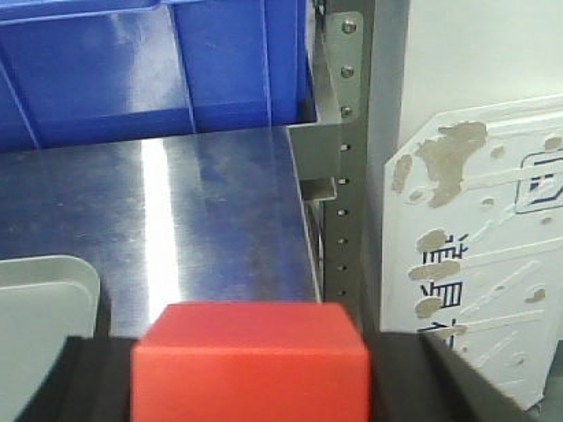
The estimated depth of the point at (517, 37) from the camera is 80 centimeters.
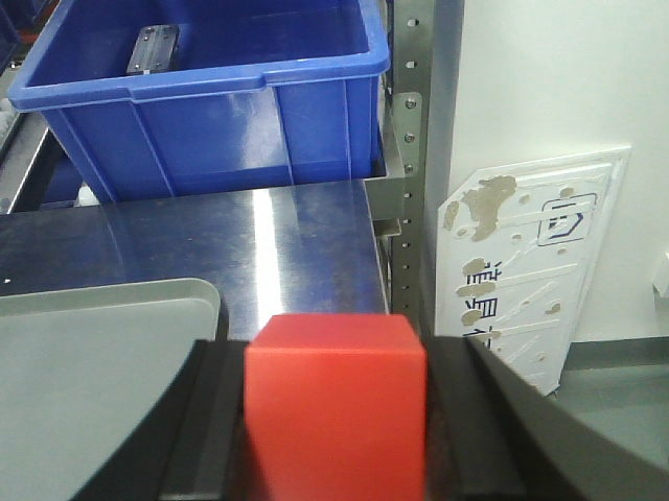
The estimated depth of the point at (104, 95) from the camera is 47 centimeters.
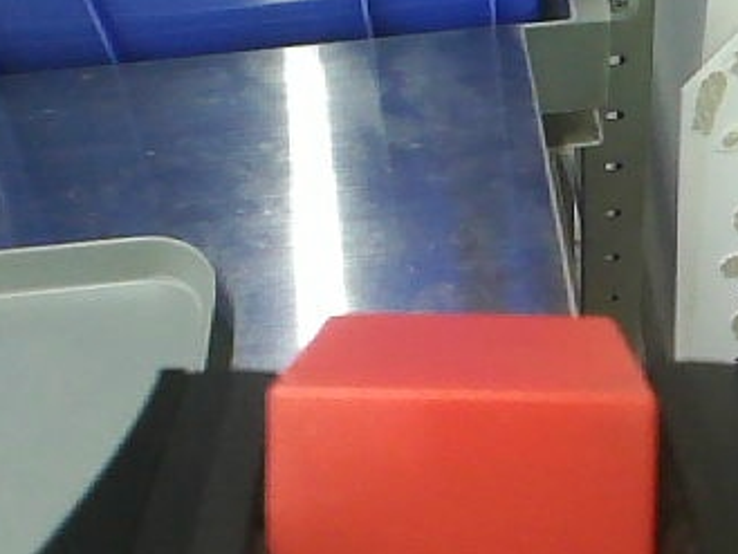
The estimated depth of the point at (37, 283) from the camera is 46 centimeters.
